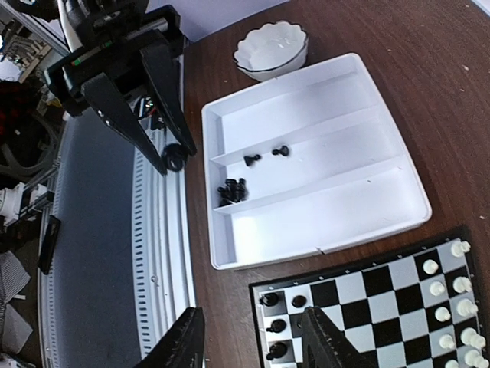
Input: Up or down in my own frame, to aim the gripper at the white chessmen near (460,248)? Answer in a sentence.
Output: Go down.
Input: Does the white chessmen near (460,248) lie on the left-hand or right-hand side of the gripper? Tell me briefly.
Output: right
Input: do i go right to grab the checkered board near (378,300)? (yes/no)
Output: yes
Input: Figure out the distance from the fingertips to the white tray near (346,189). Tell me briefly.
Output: 0.265 metres away.
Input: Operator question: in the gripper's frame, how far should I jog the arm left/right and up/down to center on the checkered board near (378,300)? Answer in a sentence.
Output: You'd move 0.144 metres right and 0.135 metres down.
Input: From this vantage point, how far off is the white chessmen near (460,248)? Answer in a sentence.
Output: It's about 0.218 metres away.
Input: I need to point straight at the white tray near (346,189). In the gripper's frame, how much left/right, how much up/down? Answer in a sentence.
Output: Shift 0.124 metres right and 0.051 metres down.
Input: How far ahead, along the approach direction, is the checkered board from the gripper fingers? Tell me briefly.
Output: 0.111 metres forward.
